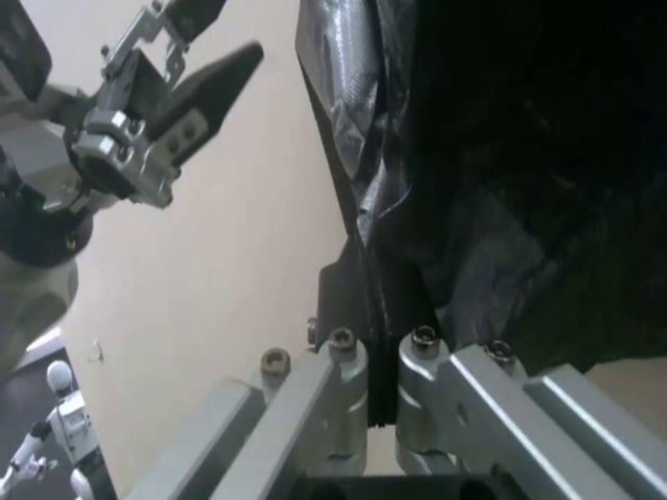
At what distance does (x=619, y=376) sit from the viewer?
283mm

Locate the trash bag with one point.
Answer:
[389,229]

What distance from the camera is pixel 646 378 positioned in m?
0.274
